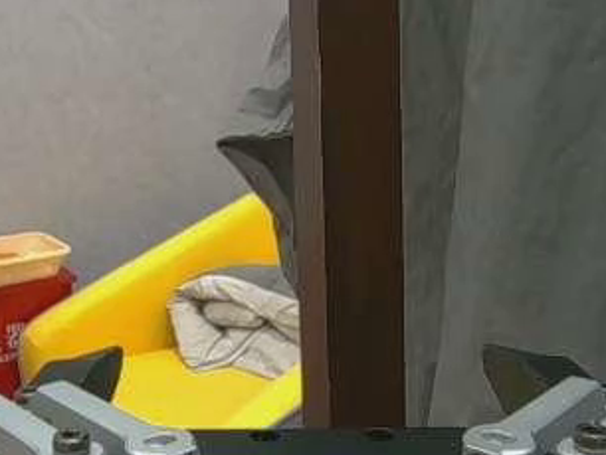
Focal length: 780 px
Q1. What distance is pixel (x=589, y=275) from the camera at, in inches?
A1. Approximately 8.7 in.

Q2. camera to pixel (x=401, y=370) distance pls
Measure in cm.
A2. Approximately 33.0 cm.

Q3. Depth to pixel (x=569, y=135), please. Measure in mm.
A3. Approximately 221 mm.

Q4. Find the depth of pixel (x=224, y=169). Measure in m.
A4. Approximately 2.180 m.

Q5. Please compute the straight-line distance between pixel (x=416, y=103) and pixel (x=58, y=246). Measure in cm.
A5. Approximately 155.6 cm.

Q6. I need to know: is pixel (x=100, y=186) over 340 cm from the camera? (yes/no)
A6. No.

